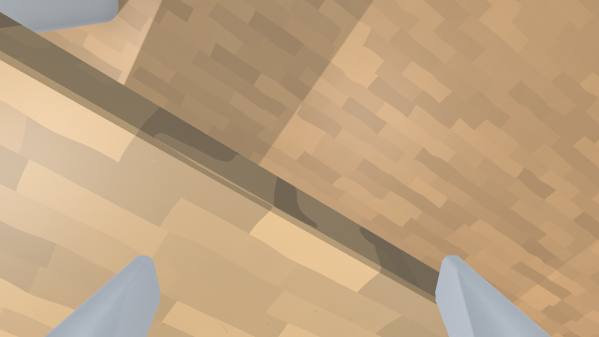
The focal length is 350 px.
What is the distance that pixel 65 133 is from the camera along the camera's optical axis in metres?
0.13

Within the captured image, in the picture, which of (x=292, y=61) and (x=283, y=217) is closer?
(x=283, y=217)

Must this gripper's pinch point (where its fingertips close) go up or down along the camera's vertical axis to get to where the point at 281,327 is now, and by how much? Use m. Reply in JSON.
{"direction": "down", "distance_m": 0.056}

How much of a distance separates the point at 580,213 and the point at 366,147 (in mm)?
670

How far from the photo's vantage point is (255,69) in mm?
842

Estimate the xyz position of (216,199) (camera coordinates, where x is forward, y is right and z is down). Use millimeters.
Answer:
(145, -34, 13)

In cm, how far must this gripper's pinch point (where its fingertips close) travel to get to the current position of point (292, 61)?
80.3

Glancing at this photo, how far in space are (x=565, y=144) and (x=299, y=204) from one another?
3.389 ft

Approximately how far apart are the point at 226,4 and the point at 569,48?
0.79m

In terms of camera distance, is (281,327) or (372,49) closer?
(281,327)

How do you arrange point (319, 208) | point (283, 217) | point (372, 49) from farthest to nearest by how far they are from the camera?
point (372, 49)
point (319, 208)
point (283, 217)

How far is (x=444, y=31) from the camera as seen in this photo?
798 millimetres

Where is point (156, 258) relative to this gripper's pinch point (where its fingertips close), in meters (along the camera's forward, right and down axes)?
(0.080, -0.064, 0.016)

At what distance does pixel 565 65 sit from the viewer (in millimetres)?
830

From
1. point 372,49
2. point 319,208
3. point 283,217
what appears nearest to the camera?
point 283,217

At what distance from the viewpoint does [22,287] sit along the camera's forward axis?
168 mm

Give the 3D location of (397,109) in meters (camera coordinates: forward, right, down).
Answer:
(0.883, 0.246, -0.147)

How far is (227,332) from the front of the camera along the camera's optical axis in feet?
0.59

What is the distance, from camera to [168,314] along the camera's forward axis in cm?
17.5

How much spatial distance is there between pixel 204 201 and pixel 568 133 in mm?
1062

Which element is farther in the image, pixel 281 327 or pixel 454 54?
pixel 454 54

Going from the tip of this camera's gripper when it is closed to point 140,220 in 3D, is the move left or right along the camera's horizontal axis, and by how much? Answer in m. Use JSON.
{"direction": "left", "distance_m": 0.067}

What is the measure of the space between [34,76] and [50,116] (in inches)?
0.57

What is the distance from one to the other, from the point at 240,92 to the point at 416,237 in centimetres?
66.9

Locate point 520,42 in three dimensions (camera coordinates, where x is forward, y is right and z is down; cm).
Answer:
(80.7, 50.9, -29.0)

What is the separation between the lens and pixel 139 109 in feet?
0.47

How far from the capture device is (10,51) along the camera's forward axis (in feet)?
0.41
